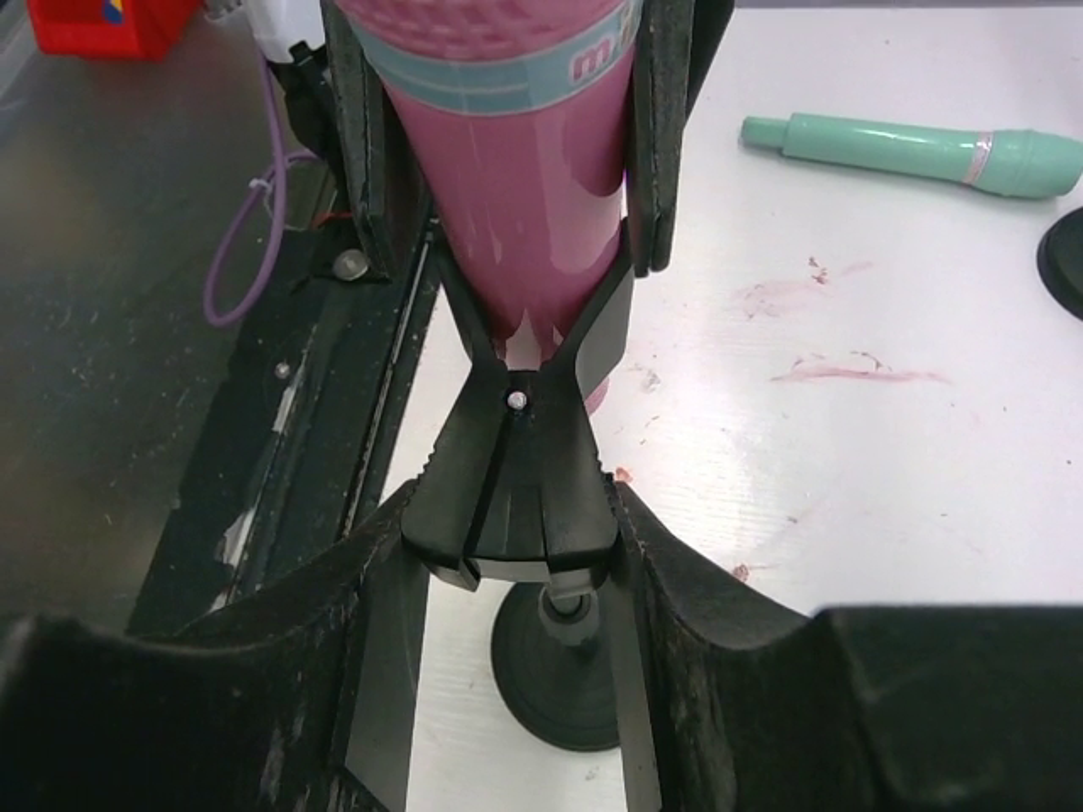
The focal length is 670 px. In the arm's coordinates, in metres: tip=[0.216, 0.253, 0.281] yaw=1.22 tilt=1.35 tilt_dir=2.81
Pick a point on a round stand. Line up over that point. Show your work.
Round stand: pixel (550, 655)
Spot straight below the gripper: (518, 497)
Gap right in the picture ~ -0.018 m (as if seen from straight overhead; perspective puts the point's pixel right of the landing spot)
Gap up in the picture ~ -0.002 m
Picture right, in the arm's axes = (cos(yaw), sin(yaw)) = (cos(1.22), sin(1.22)) = (0.344, 0.939)
Picture up, in the arm's axes = (-sin(yaw), cos(yaw)) = (-0.939, 0.344)
Move = gap right * picture right + gap up * picture up = -0.018 * (0.344, 0.939) + (-0.002) * (-0.939, 0.344) = (-0.004, -0.018) m
Goal = tip + move = (0.216, 0.253) + (-0.004, -0.018) = (0.212, 0.235) m
Distance to move = sqrt((-0.004)**2 + (-0.018)**2) = 0.018 m
Lined up already (within 0.02 m)? 0.018 < 0.02, so yes
